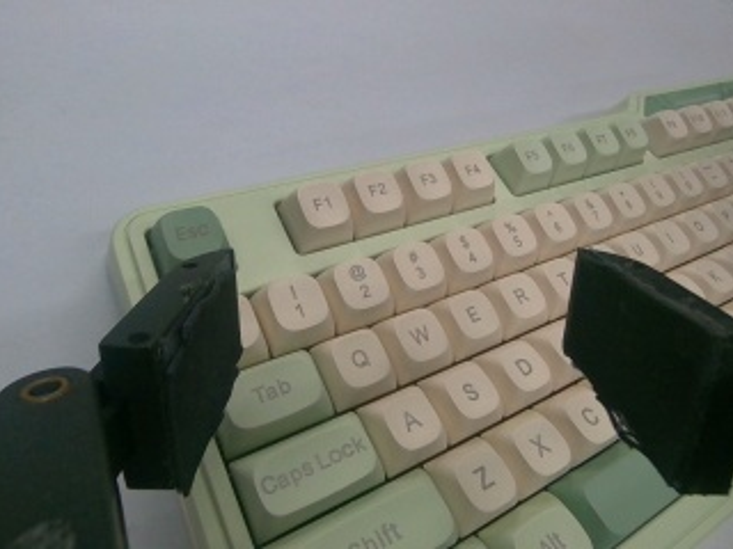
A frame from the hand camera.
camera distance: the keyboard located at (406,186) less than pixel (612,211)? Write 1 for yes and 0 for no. 1
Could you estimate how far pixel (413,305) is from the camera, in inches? Pixel (413,305) lies at roughly 5.6 inches from the camera.
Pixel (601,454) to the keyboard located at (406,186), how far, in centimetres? Straight-line distance, pixel (601,454) to the keyboard located at (406,186): 9.4 centimetres.
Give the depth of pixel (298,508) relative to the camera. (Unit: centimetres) Pixel (298,508) appears at a camera distance of 10.3 centimetres.
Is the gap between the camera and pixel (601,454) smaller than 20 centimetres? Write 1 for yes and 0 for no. 1
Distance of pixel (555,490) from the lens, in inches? Pixel (555,490) is at a depth of 4.9 inches.
